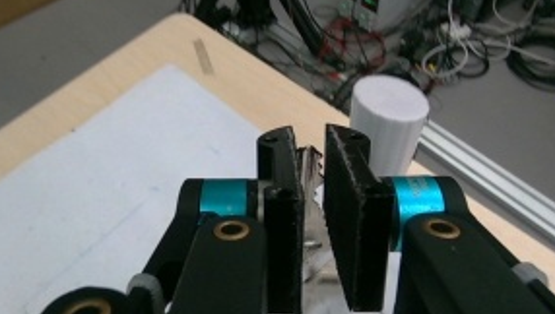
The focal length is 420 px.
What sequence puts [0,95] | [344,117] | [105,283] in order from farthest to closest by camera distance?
[0,95]
[344,117]
[105,283]

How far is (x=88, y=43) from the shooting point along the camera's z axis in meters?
1.514

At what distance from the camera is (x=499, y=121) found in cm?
122.1

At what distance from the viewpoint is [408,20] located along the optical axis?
144.5cm

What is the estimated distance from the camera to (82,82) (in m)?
0.516

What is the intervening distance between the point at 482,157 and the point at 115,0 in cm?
143.8

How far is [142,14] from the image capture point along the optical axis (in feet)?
5.190

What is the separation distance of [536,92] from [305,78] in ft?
2.261

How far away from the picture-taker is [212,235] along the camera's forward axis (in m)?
0.068

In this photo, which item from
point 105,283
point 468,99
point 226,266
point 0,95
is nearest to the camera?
point 226,266

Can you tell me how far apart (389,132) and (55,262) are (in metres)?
0.355

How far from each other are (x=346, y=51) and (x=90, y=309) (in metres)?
1.417

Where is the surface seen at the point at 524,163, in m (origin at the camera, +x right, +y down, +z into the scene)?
(0.661, 0.018, 1.143)

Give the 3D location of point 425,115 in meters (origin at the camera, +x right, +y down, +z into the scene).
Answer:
(0.038, -0.011, 0.110)

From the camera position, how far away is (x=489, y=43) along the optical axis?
53.61 inches

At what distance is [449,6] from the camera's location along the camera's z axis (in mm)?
1407

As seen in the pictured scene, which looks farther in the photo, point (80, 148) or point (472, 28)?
point (472, 28)

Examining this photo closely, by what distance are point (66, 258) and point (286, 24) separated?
126.1 centimetres

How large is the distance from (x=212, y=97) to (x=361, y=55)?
3.365 feet

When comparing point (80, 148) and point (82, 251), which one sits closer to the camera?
point (82, 251)

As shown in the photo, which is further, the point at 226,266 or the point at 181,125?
the point at 181,125

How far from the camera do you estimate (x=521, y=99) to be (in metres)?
1.253

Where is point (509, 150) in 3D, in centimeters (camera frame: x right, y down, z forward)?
(63.4, -1.9, 116.8)
